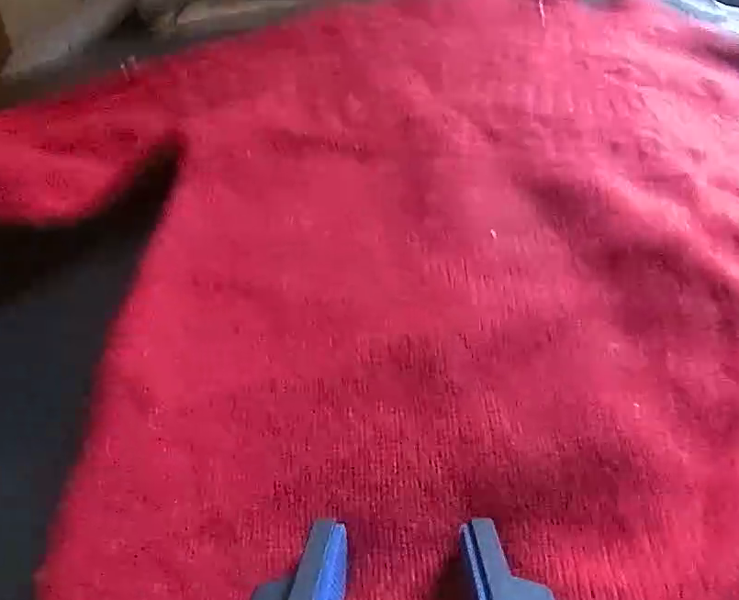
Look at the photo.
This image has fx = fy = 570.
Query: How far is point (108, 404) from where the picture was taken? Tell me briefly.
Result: About 161 millimeters.
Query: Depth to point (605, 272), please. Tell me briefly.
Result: 176 millimeters or so.
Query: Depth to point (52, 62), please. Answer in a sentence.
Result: The depth is 555 millimeters.
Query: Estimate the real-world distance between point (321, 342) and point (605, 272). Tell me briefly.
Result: Roughly 95 millimeters.
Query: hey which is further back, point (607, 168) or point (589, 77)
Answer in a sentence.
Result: Point (589, 77) is further.
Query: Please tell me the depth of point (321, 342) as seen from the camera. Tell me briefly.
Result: Approximately 167 millimeters.
